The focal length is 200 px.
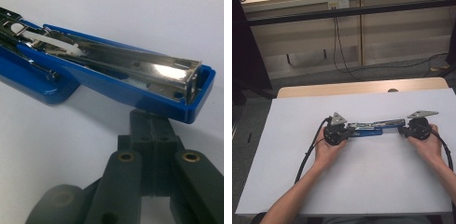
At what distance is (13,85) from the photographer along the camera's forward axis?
150 millimetres

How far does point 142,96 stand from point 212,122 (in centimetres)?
5.2

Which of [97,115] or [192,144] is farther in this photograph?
[97,115]

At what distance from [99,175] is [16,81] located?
0.088 metres

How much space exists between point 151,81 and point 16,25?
10.3 cm

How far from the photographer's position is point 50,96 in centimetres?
13.3

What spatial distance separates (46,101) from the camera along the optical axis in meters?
0.137

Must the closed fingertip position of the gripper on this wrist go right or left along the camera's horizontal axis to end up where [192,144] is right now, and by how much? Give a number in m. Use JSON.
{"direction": "right", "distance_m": 0.027}

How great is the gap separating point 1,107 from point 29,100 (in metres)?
0.020

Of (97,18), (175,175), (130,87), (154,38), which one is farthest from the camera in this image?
(97,18)

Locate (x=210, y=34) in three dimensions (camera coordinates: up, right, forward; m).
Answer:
(0.060, 0.077, 0.151)

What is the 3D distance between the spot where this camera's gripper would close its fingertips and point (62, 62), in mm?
56

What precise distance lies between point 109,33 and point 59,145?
0.343 feet

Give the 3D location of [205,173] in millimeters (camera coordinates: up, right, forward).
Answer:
(-18, 28, 59)

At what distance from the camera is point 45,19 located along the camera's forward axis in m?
0.198

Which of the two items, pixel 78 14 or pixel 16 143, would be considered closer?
pixel 16 143

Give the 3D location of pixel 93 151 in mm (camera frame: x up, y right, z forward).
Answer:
(-22, -10, 115)

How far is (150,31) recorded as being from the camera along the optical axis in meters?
0.165

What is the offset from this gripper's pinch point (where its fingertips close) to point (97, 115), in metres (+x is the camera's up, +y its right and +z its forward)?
(0.004, -0.026, 0.017)

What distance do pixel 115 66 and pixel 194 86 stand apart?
0.039m

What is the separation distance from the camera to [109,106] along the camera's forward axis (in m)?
0.130

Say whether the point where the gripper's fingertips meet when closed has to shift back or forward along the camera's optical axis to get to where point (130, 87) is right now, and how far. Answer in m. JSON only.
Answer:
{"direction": "back", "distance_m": 0.020}

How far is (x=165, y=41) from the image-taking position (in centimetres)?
15.5

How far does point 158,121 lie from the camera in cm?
8.4

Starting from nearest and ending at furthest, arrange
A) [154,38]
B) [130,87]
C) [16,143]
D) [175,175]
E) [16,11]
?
[175,175] < [130,87] < [16,143] < [154,38] < [16,11]

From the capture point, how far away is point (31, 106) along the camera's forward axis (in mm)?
141

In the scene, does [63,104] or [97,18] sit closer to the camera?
[63,104]
